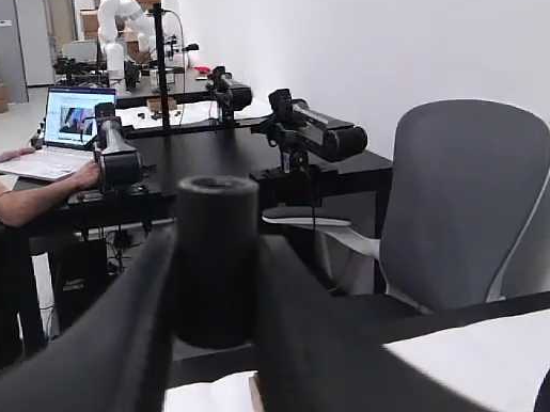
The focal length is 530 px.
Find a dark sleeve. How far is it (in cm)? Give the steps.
Pixel: (214, 209)
Edge pixels: (214, 348), (217, 176)
Size in the image = √((217 − 214)² + (348 − 176)²) = 172 px
Real size ≈ 3.6 cm
Depth = focal length × real size / size in the image = 530 × 3.6 / 172 = 11.1 cm
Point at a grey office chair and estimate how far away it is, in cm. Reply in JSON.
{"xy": [475, 209], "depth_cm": 113.2}
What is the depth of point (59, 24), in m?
6.37
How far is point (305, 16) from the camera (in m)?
2.10
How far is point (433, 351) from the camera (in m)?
0.74
